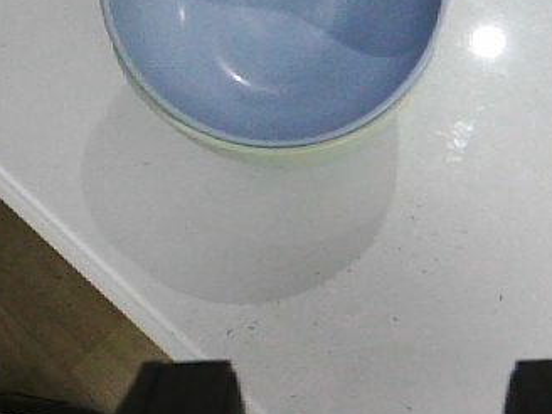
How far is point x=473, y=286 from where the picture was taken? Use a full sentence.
The camera sees point x=473, y=286 at a depth of 13.8 in.
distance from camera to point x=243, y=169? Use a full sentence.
The z-distance from the camera to point x=243, y=169 is 14.8 in.
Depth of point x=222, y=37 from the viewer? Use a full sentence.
Point x=222, y=37 appears at a camera distance of 14.6 in.
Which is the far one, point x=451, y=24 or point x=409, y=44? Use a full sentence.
In this photo, of point x=451, y=24 and point x=409, y=44, the more distant one is point x=451, y=24.
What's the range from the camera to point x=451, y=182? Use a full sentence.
The estimated depth of point x=451, y=182 from the camera is 14.5 in.
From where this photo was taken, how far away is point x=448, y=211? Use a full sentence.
The scene depth at point x=448, y=211 is 14.3 in.
